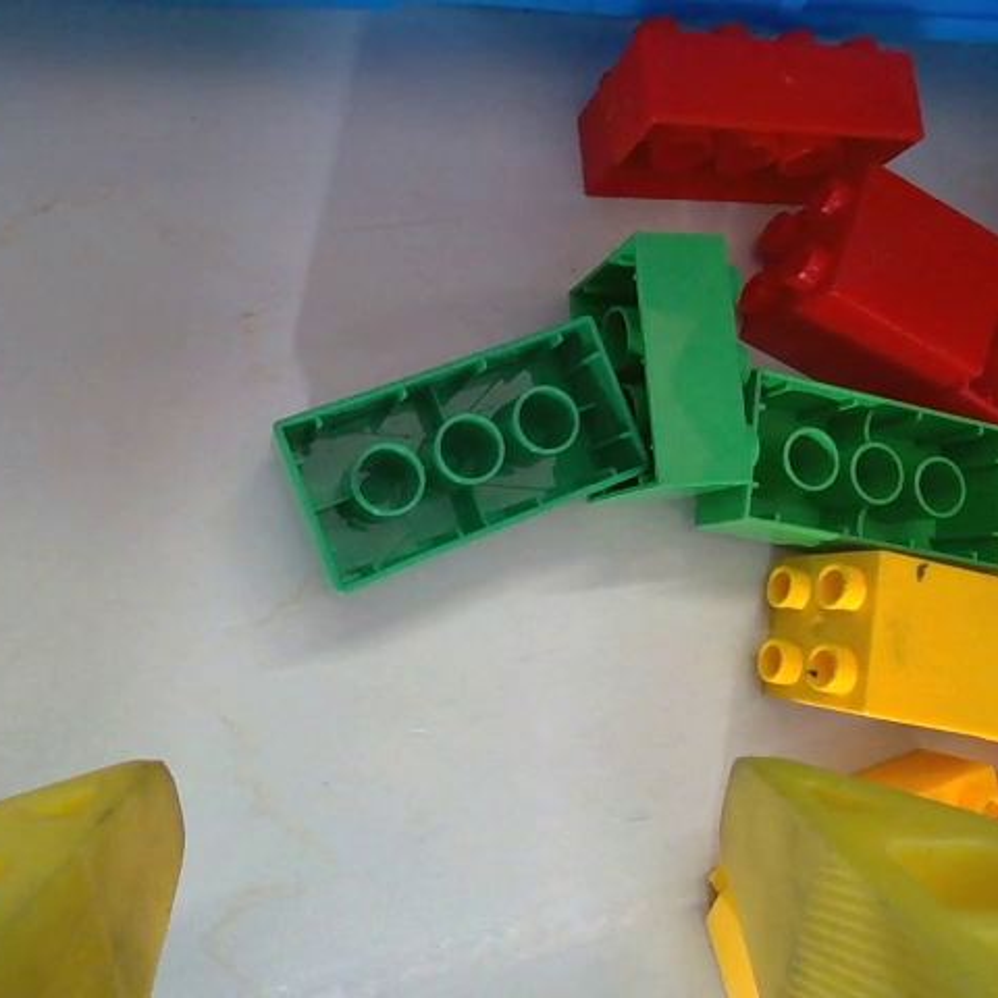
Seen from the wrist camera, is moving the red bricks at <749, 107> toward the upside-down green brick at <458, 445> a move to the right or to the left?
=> left
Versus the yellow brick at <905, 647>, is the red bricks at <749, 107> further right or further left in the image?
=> left
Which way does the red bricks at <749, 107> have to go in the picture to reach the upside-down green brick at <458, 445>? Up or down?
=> down
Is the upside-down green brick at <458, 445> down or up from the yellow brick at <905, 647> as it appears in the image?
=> up
